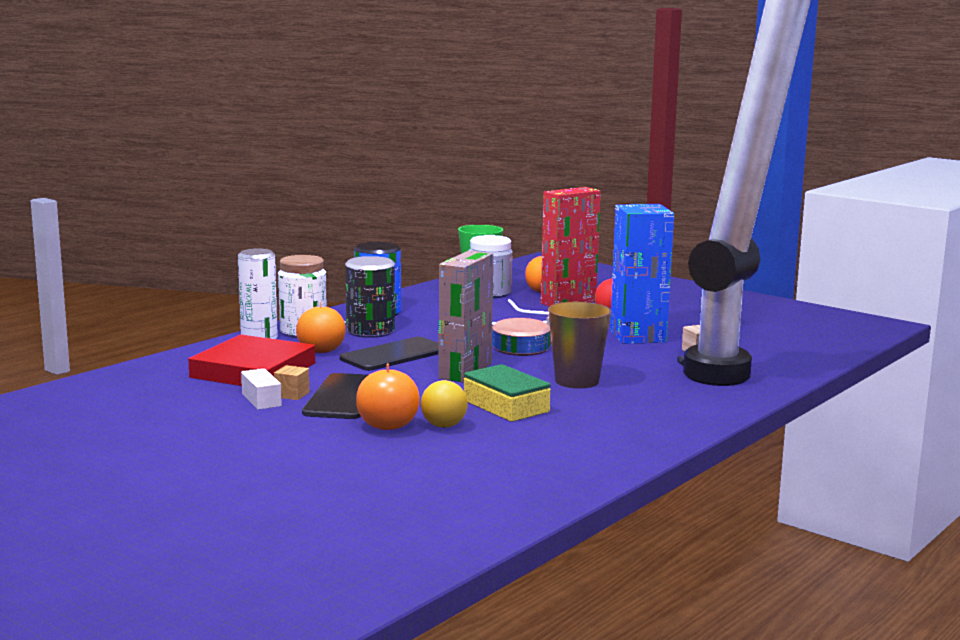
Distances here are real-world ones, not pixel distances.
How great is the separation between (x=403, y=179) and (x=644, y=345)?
3436 mm

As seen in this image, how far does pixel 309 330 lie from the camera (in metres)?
1.77

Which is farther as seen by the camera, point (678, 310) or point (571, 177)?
point (571, 177)

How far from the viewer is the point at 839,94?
4726 mm

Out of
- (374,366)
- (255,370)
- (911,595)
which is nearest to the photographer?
(255,370)

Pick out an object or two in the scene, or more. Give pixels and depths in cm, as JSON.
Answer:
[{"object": "can", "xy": [370, 296], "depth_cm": 186.1}]

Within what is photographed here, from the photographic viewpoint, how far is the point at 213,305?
5.33 meters

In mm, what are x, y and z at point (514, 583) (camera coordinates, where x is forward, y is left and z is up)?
(2961, -81, -621)

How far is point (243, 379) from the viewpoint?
1.61 m

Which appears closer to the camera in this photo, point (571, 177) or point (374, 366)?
point (374, 366)

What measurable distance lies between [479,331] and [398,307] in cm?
31.7

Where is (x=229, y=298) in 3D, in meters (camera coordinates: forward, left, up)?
(5.442, 1.086, 0.093)

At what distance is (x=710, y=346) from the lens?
5.555 feet

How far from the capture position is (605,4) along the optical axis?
4831 millimetres

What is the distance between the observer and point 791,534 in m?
3.24

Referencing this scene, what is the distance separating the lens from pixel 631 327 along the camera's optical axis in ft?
6.11

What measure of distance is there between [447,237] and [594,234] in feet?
10.42

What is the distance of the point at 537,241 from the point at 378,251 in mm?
3215
